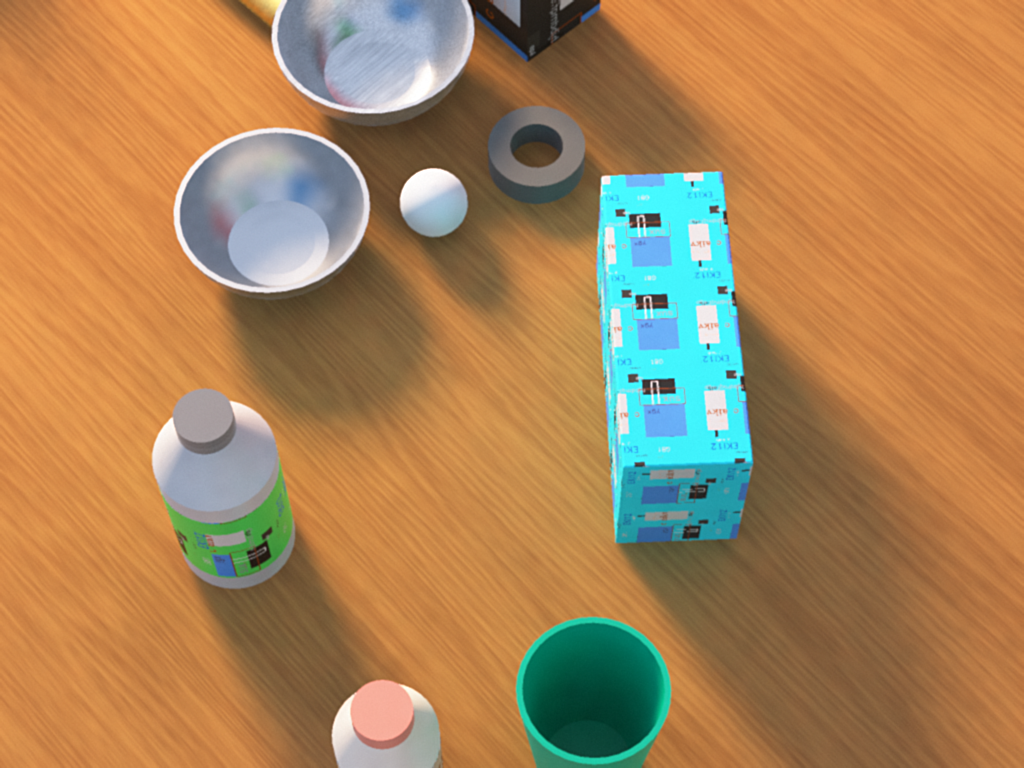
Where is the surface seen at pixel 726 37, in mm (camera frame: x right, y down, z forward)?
(135, -219, 1317)

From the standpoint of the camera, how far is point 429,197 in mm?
1215

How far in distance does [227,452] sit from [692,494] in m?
0.245

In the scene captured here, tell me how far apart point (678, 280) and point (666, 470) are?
111 millimetres

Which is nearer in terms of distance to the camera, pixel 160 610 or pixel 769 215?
pixel 160 610

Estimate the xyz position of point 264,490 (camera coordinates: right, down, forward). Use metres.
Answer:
(-0.126, 0.054, 1.063)

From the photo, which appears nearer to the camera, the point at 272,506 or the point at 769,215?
the point at 272,506

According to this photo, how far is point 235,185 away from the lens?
1.247 meters

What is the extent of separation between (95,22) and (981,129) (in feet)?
1.834

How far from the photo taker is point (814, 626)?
3.703 ft

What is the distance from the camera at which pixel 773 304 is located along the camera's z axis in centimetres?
122.4

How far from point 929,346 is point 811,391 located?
76 millimetres

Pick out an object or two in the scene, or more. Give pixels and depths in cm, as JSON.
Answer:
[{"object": "cup", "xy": [592, 695], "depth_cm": 107.5}, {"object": "ball", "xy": [433, 202], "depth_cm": 121.5}]

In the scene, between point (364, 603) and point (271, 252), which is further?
point (271, 252)

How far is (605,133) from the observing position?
4.208ft

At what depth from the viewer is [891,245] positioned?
1.243 m

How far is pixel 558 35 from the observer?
131.2cm

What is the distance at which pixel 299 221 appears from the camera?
1.248 m
